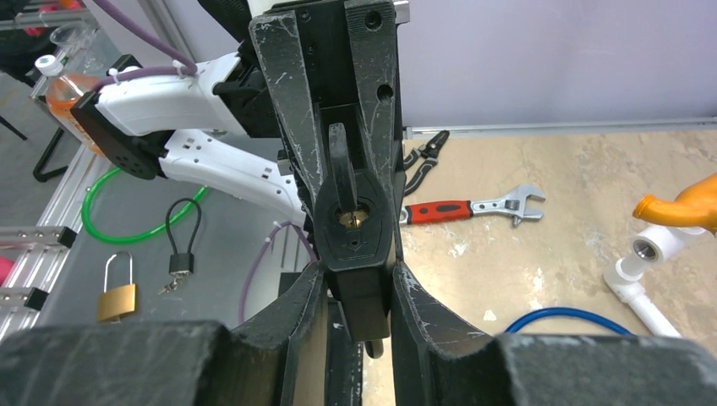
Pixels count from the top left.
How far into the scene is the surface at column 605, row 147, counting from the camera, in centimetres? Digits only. 66.0
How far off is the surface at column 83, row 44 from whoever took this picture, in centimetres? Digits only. 100.8
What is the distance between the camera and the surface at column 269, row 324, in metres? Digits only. 0.080
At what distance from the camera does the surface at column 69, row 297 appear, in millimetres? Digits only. 575
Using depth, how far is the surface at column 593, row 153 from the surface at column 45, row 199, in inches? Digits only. 87.4
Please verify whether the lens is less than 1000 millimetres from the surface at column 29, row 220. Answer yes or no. no
